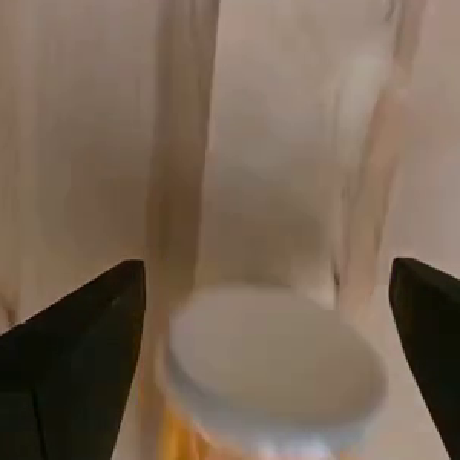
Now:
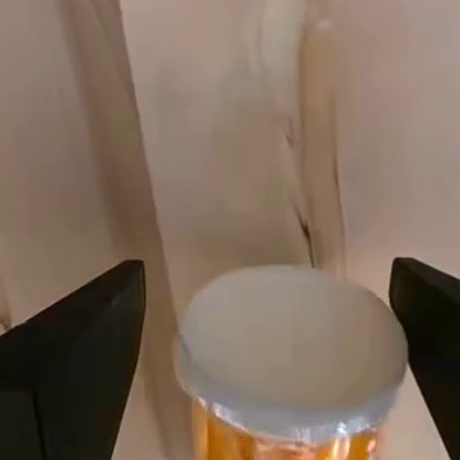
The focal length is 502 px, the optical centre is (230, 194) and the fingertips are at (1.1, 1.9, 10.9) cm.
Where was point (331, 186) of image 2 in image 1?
[372, 242]
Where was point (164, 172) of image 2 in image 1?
[217, 194]
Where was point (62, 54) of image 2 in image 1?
[147, 63]
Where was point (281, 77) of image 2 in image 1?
[351, 132]
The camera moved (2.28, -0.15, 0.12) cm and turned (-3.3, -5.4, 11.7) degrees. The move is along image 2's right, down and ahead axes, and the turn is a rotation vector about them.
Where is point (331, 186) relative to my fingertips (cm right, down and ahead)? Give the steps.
In image 1: (372, 242)
Lens distortion: small
Corrected for the turn = (372, 242) rotated by (3.3, 5.4, -11.7) degrees = (428, 179)
Disparity in x = 428 − 331 = 97 px
Pixels from centre = 428 − 230 = 198 px
Depth = (focal length × move right − pixels from centre × move ahead) ÷ disparity = (502 × 2.28 − 198 × 0.12) ÷ 97 = (1144.56 − 23.76) ÷ 97 = 1120.8 ÷ 97 = 11.6 cm
Right of the camera = (x − centre x) × depth ÷ focal length = (331 − 230) × 11.6 ÷ 502 = 2.3 cm
Down from the camera = (y − centre y) × depth ÷ focal length = (186 − 194) × 11.6 ÷ 502 = -0.2 cm
Offset = (right, down, depth) − fingertips = (2.3, -0.2, 11.6) − (1.1, 1.9, 10.9) = (1.2, -2.1, 0.7) cm
Would closing now pinch that exact spot? maybe
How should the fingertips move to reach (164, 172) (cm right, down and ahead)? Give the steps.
In image 1: (217, 194)
Lens distortion: small
Corrected for the turn = (217, 194) rotated by (3.3, 5.4, -11.7) degrees = (261, 163)
Disparity in x = 261 − 164 = 97 px
Pixels from centre = 261 − 230 = 31 px
Depth = (focal length × move right − pixels from centre × move ahead) ÷ disparity = (502 × 2.28 − 31 × 0.12) ÷ 97 = (1144.56 − 3.72) ÷ 97 = 1140.84 ÷ 97 = 11.8 cm
Right of the camera = (x − centre x) × depth ÷ focal length = (164 − 230) × 11.8 ÷ 502 = -1.6 cm
Down from the camera = (y − centre y) × depth ÷ focal length = (172 − 194) × 11.8 ÷ 502 = -0.5 cm
Offset = (right, down, depth) − fingertips = (-1.6, -0.5, 11.8) − (1.1, 1.9, 10.9) = (-2.7, -2.4, 0.9) cm
Would closing now pinch that exact spot? no
